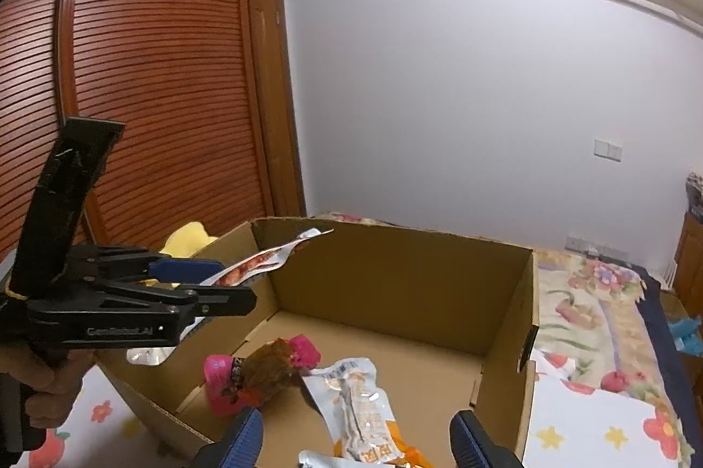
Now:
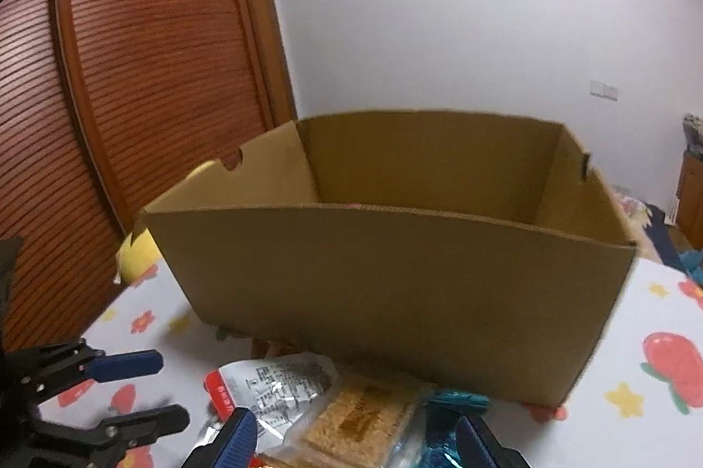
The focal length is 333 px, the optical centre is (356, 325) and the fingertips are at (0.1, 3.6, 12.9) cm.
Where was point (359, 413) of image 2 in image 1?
out of view
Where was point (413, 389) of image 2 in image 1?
out of view
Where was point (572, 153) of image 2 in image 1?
[525, 308]
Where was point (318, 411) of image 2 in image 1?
out of view
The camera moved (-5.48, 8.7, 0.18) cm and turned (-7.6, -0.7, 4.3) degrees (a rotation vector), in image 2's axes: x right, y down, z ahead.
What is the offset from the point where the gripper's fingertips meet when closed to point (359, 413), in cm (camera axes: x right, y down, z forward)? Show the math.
In image 1: out of view, so can't triangulate
Depth by eye ≈ 16.4 cm
Right of the camera ≈ 0.2 cm
Down from the camera ≈ 4.5 cm
From the fingertips = (right, down, depth) - fingertips = (0.2, 4.5, 16.4) - (0.1, 3.6, 12.9) = (0.1, 0.9, 3.5) cm
Between the fingers? no
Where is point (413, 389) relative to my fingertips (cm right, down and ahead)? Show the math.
In image 1: out of view, so can't triangulate
Depth by eye ≈ 17.4 cm
Right of the camera = (x - centre x) · depth / focal length = (413 - 356) · 17.4 / 333 = 3.0 cm
Down from the camera = (y - centre y) · depth / focal length = (389 - 325) · 17.4 / 333 = 3.3 cm
From the fingertips = (right, down, depth) - fingertips = (3.0, 3.3, 17.4) - (0.1, 3.6, 12.9) = (2.9, -0.3, 4.5) cm
Between the fingers? no
